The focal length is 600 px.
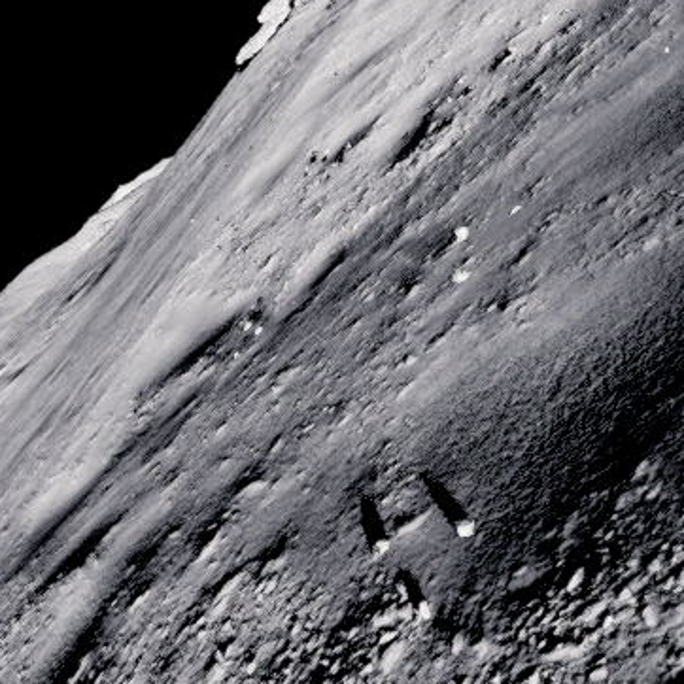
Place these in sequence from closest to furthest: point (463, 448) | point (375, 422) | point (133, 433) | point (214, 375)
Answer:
point (463, 448), point (375, 422), point (214, 375), point (133, 433)

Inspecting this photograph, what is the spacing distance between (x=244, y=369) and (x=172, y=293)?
9.33 feet

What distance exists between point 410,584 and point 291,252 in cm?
387

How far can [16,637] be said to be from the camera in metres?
2.98

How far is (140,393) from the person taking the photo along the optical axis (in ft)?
16.3

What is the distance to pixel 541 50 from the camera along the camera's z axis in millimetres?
4326

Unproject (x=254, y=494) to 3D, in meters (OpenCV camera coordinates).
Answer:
(-0.32, 0.56, 2.14)

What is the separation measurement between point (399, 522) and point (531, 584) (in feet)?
1.45

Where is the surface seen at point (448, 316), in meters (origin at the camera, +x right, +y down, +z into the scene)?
(0.37, -0.08, 2.13)

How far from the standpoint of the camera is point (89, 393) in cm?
626

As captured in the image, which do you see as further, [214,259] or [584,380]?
[214,259]

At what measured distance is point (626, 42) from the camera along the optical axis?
10.4ft

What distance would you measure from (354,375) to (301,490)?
23.0 inches

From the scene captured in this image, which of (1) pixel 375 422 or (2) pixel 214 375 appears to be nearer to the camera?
(1) pixel 375 422

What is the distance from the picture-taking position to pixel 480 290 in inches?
83.0

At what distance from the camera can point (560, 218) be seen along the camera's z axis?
2102 millimetres

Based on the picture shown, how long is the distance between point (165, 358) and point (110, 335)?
133 inches

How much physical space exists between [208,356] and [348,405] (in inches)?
103

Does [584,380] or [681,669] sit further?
[584,380]

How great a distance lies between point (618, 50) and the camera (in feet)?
10.4

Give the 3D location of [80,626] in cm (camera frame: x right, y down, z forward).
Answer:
(-110, 119, 241)

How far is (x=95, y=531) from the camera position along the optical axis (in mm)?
3296

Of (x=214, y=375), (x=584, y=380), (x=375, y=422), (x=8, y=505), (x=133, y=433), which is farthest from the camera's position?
(x=8, y=505)
